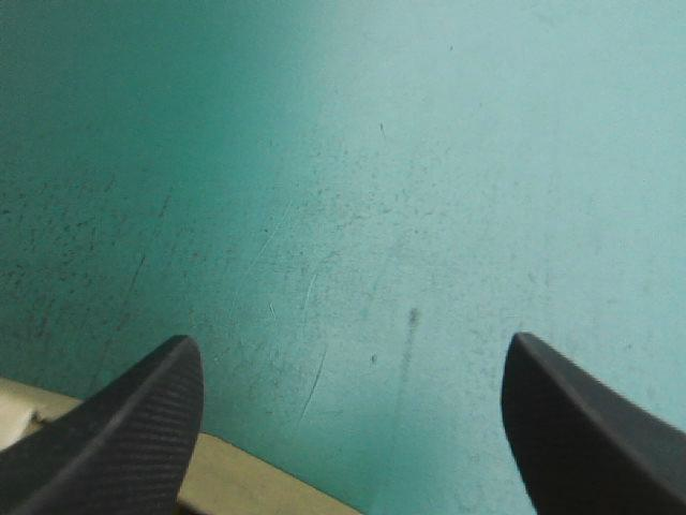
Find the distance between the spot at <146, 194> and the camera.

Depth: 15.4 in.

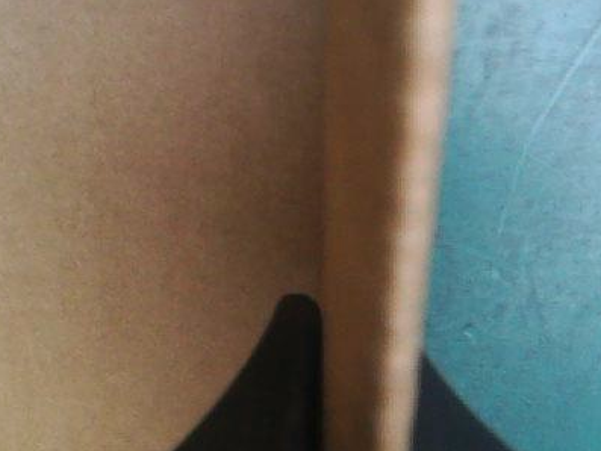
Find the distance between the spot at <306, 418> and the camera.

Depth: 3.4 in.

